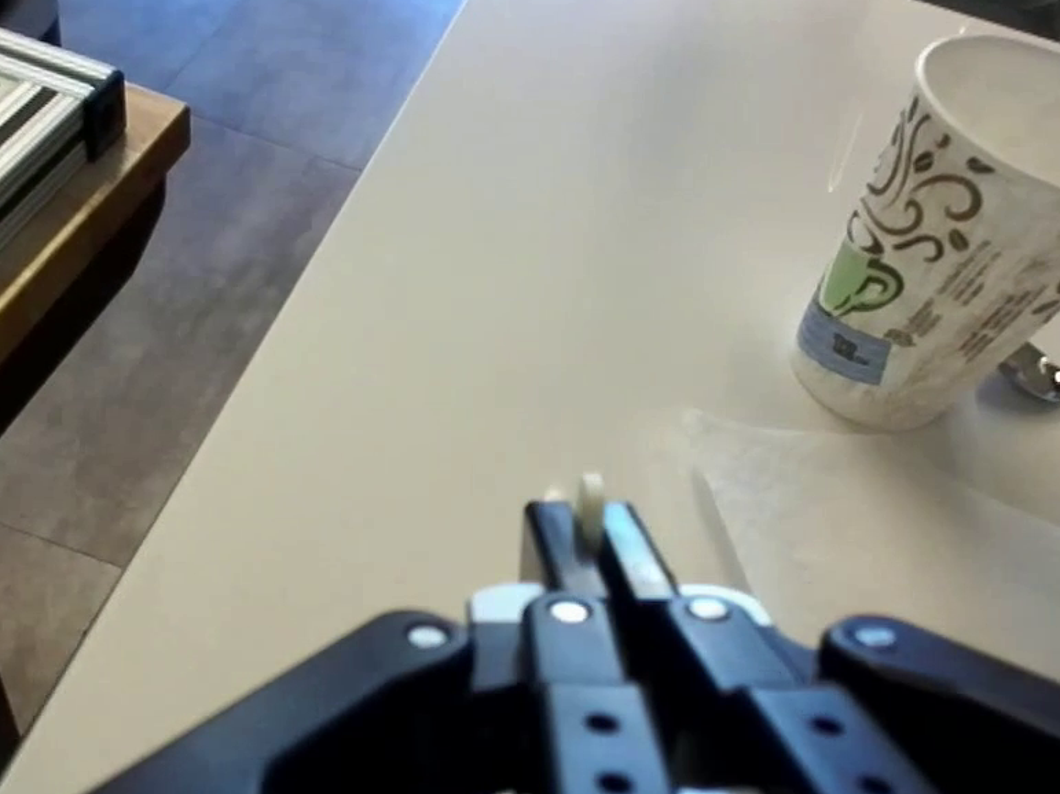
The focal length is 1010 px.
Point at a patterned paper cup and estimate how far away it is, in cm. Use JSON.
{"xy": [1018, 220], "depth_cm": 28.4}
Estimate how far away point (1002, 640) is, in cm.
31.6
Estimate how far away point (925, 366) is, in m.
0.34
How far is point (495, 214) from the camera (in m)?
0.41
